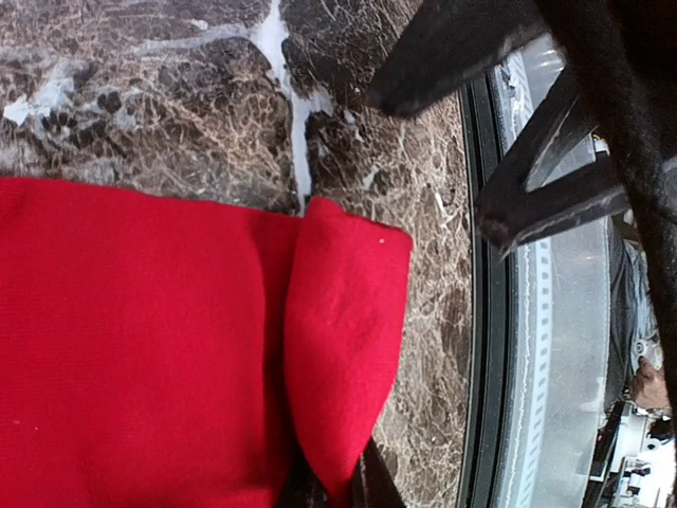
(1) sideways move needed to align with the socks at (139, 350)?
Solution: 39 mm left
